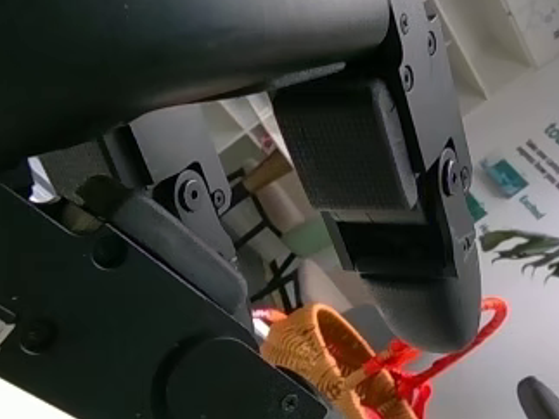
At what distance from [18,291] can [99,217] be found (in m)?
0.014

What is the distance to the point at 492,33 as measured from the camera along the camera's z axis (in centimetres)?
432.2

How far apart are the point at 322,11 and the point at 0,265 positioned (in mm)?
50

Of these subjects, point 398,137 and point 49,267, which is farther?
point 398,137

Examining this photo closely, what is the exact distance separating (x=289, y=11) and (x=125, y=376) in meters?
0.052

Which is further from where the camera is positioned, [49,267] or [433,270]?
[433,270]

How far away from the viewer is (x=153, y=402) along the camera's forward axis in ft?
0.316

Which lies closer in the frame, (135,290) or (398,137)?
(135,290)

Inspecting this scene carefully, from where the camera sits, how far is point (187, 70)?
0.075 meters

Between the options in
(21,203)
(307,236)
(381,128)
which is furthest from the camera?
(307,236)

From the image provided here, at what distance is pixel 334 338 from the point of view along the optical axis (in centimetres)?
60.6

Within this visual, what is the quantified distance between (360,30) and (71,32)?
1.74 inches

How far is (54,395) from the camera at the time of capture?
90 millimetres

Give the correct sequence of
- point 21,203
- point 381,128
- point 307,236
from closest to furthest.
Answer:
point 21,203 < point 381,128 < point 307,236

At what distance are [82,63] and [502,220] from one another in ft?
12.211

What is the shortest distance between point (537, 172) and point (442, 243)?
12.425ft

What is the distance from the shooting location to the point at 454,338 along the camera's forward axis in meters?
0.148

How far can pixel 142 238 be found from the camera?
0.097 meters

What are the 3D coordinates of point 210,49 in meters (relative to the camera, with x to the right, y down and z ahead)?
(-0.007, -0.017, 0.076)

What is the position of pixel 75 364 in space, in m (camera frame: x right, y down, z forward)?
(-0.025, 0.020, 0.090)

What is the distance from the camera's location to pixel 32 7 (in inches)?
2.55

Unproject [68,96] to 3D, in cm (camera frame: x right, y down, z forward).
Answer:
(-2.0, -1.1, 7.0)

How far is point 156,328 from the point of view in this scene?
0.313ft
